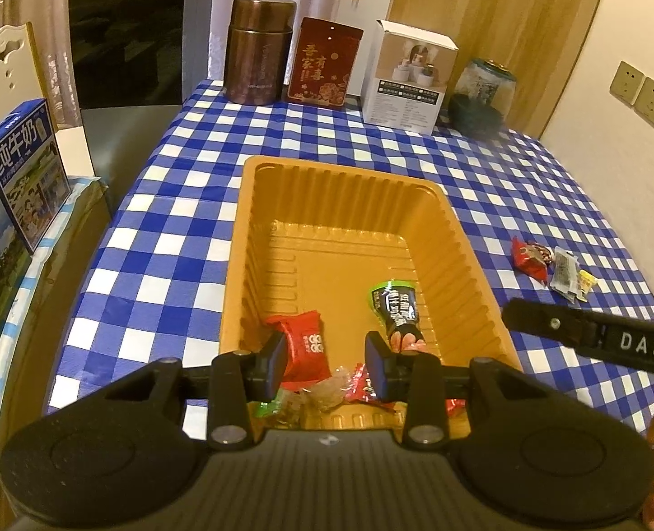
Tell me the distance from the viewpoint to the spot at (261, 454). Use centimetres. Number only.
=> 5.6
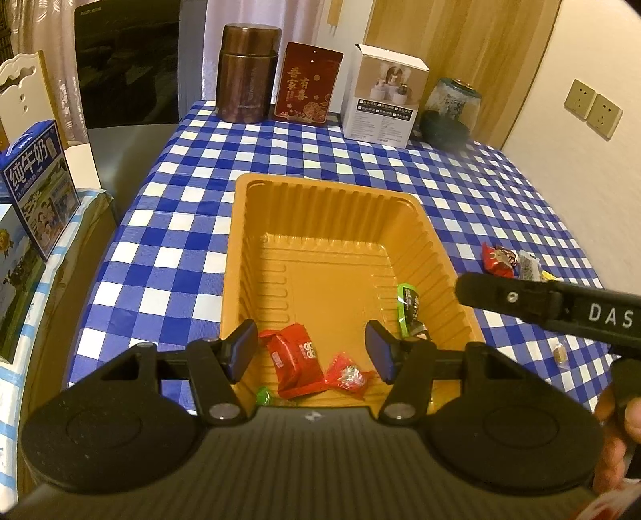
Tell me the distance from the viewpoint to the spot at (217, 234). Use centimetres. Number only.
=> 33.0
